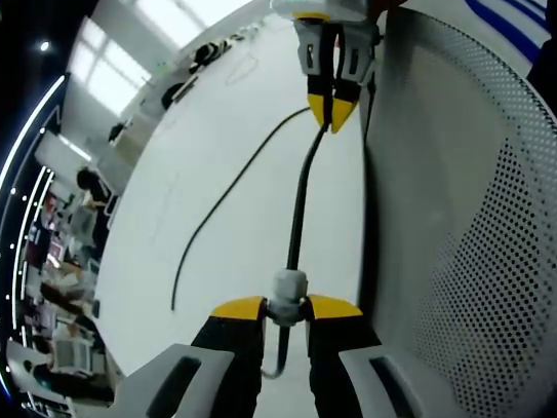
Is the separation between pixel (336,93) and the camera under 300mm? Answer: yes
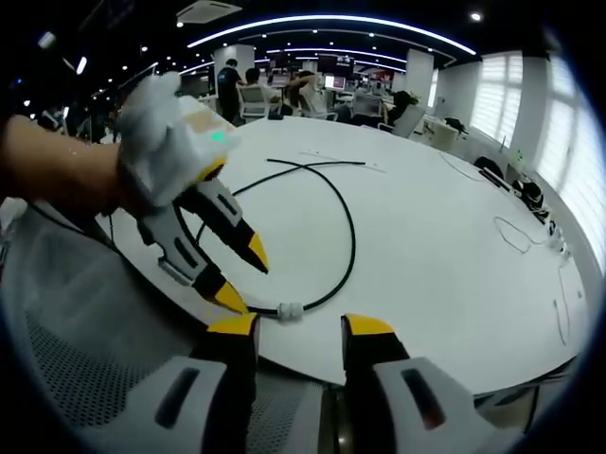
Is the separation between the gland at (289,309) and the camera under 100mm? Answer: no
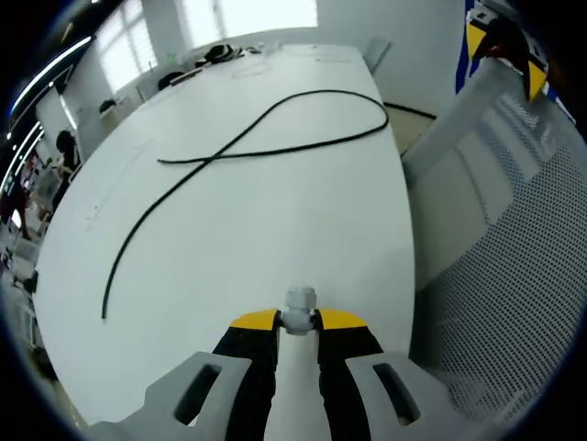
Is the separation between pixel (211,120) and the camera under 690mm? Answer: yes
